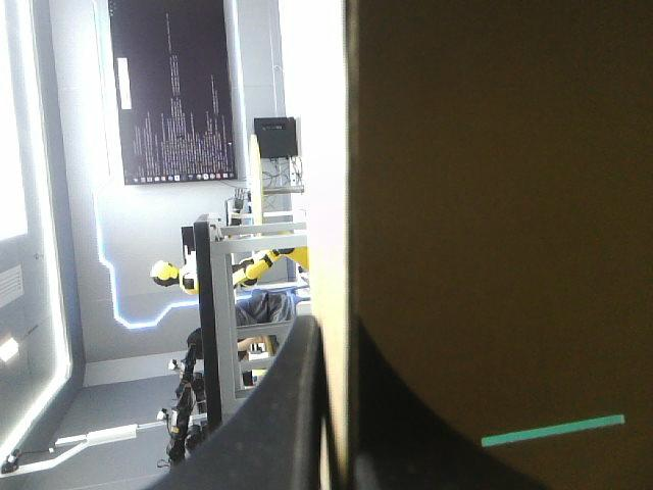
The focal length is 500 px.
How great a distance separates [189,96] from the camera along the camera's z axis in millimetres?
5895

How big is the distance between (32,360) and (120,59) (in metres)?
3.269

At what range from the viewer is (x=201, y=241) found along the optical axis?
1.769 meters

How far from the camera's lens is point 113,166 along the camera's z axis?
5.673 meters

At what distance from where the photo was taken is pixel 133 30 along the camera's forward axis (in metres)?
5.735

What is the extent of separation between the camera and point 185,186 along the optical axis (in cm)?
588.7

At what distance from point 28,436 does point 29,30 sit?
3.834 m

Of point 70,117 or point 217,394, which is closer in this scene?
point 217,394

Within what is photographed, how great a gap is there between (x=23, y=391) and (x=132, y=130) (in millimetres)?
2855

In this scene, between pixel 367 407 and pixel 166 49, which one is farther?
pixel 166 49

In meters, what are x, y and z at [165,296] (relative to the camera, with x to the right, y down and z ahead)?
(-1.796, 0.883, 5.811)

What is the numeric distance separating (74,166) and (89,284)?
129.9 centimetres

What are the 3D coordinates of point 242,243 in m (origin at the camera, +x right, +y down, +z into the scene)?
(-0.257, 0.076, 1.617)

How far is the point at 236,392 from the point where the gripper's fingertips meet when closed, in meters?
1.745

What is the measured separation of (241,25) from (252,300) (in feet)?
11.528

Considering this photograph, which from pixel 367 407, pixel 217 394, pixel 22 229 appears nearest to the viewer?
pixel 367 407

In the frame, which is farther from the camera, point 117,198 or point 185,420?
point 117,198

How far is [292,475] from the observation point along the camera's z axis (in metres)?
0.060

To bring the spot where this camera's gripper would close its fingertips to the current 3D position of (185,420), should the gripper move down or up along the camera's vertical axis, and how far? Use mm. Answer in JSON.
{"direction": "down", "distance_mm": 720}

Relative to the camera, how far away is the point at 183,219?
5.881 meters

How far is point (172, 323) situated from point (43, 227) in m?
1.718

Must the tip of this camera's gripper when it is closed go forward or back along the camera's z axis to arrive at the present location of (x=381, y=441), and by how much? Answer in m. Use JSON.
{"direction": "back", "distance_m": 0.052}

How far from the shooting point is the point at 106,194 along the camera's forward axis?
18.555ft

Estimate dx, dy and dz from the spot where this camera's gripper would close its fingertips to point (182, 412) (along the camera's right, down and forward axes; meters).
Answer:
(-0.531, 0.700, 1.802)

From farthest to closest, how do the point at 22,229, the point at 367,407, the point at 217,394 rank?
the point at 22,229
the point at 217,394
the point at 367,407

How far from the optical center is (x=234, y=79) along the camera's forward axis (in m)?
6.041

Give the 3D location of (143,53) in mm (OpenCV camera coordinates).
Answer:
(-2024, -1882, 5753)
